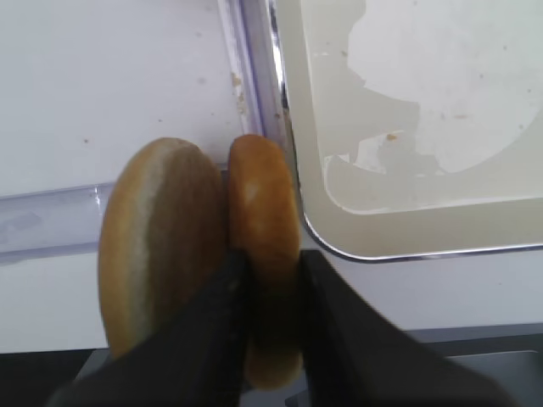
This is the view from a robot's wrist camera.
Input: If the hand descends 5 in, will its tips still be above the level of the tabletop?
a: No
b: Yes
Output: a
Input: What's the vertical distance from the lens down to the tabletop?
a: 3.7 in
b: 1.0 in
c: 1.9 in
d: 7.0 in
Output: d
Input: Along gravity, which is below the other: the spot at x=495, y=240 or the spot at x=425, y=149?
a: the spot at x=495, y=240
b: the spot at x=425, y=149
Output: b
